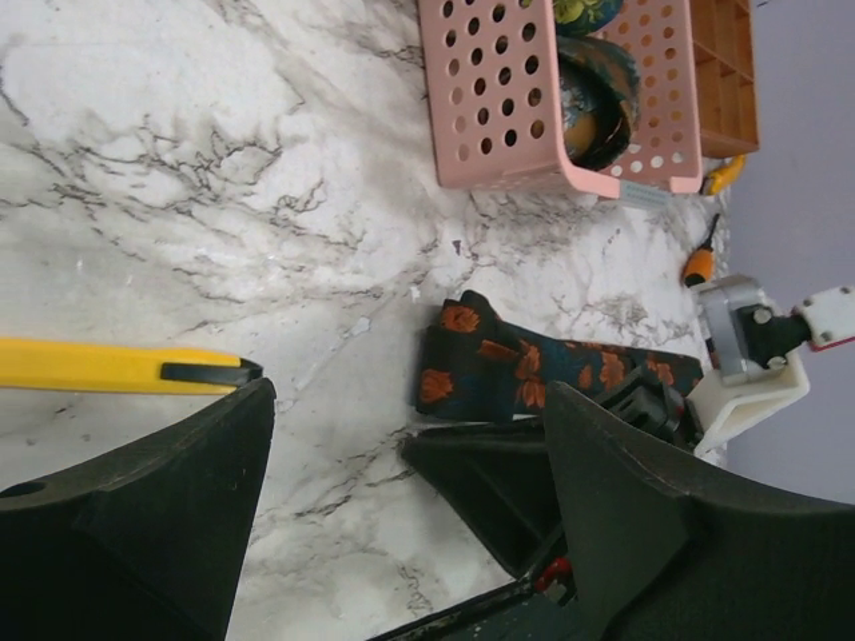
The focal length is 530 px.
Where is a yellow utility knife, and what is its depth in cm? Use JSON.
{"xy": [31, 363], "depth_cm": 15.5}
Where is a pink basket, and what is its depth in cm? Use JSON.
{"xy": [494, 100], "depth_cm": 25.9}
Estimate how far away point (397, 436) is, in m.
0.27
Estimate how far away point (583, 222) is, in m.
0.42
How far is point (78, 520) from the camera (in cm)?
6.6
